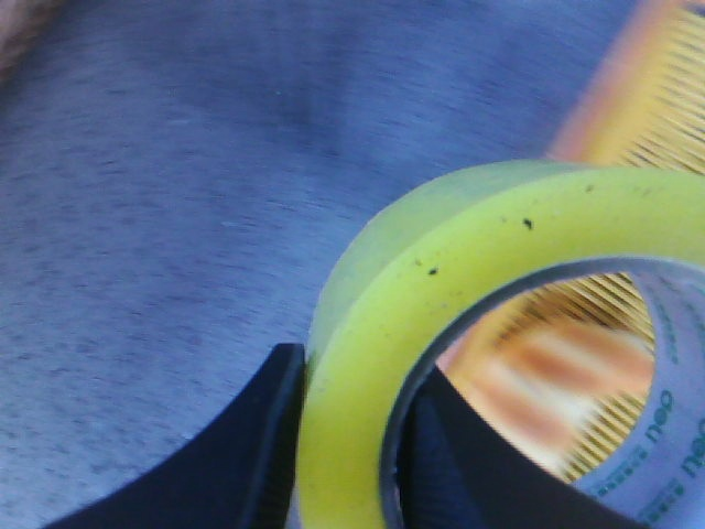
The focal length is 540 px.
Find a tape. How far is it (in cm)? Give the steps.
Pixel: (480, 228)
Edges: (300, 442), (635, 168)
Span in pixels = √((635 - 300)² + (442 - 168)²) = 433 px
Real span ≈ 7.1 cm
Depth = focal length × real span / span in pixels = 540 × 7.1 / 433 = 8.9 cm
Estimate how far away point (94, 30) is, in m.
0.286
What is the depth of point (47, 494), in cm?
26.8
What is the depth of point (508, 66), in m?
0.295
